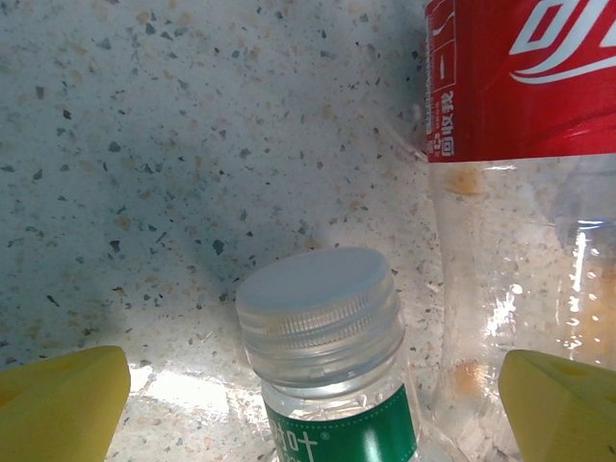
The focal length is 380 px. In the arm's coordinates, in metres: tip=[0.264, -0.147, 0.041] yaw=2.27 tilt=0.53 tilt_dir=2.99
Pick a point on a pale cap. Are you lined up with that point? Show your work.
Pale cap: pixel (323, 306)
Spot straight below the gripper: (313, 368)
Error right in the picture: about -0.002 m
Error up in the picture: about 0.020 m
Picture right, in the arm's axes = (cos(yaw), sin(yaw)) = (cos(2.27), sin(2.27)) = (-0.644, 0.765)
Picture up, in the arm's axes = (-sin(yaw), cos(yaw)) = (-0.765, -0.644)
Move = error right * picture right + error up * picture up = -0.002 * (-0.644, 0.765) + 0.020 * (-0.765, -0.644) = (-0.014, -0.014) m
New position = tip + move = (0.264, -0.147) + (-0.014, -0.014) = (0.250, -0.161) m
Length of the move = sqrt((-0.014)^2 + (-0.014)^2) = 0.01980 m
Lined up (within 0.02 m)? 0.01980 < 0.02, so yes
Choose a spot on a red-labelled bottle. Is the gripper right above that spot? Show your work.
Red-labelled bottle: pixel (520, 77)
Spot straight below the gripper: (313, 368)
Error right in the picture: about 0.045 m
Error up in the picture: about 0.069 m
Picture right, in the arm's axes = (cos(yaw), sin(yaw)) = (cos(2.27), sin(2.27)) = (-0.644, 0.765)
Picture up, in the arm's axes = (-sin(yaw), cos(yaw)) = (-0.765, -0.644)
Move = error right * picture right + error up * picture up = 0.045 * (-0.644, 0.765) + 0.069 * (-0.765, -0.644) = (-0.082, -0.010) m
New position = tip + move = (0.264, -0.147) + (-0.082, -0.010) = (0.182, -0.157) m
Length of the move = sqrt((-0.082)^2 + (-0.010)^2) = 0.083 m
Lined up (within 0.02 m)? 0.083 >= 0.02, so no
